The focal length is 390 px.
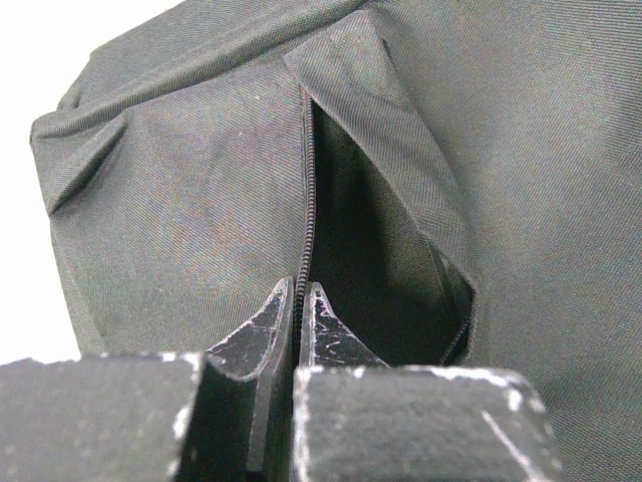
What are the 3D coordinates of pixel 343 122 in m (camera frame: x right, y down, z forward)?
(0.010, -0.051, 0.164)

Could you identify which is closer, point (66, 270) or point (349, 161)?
point (349, 161)

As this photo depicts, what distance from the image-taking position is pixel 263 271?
17.8 cm

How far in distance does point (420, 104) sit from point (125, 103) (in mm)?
162

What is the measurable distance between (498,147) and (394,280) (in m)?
0.074

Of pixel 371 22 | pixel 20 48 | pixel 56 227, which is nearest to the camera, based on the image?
pixel 371 22

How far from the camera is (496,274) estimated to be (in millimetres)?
163

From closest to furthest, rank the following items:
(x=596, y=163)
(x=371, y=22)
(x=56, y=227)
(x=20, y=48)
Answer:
(x=596, y=163) → (x=371, y=22) → (x=56, y=227) → (x=20, y=48)

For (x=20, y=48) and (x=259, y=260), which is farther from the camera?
(x=20, y=48)

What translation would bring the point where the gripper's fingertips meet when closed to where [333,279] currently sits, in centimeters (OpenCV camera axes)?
(1.2, -0.2, 2.6)

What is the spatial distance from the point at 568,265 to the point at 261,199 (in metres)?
0.132

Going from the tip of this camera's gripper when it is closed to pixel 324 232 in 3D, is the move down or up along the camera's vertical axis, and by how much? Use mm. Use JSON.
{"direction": "up", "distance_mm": 23}

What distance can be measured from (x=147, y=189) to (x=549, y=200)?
191 mm

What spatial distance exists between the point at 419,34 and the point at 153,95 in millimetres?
144

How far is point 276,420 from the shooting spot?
67mm

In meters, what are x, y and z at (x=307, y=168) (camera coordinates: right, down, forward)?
(-0.005, -0.033, 0.171)

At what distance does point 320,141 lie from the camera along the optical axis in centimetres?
18.2

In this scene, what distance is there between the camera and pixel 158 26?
0.769ft

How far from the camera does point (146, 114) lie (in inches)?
8.31

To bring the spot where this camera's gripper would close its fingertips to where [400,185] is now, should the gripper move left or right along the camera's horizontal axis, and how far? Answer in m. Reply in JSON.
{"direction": "right", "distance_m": 0.039}

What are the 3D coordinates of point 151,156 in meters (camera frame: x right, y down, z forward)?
(-0.089, -0.046, 0.207)

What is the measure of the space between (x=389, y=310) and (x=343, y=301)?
0.021 meters

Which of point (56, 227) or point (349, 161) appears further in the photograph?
point (56, 227)

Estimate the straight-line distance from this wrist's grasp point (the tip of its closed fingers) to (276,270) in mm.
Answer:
30

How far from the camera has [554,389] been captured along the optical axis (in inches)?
5.93

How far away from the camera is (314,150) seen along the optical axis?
0.174 meters

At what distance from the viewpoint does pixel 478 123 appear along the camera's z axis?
0.576 feet
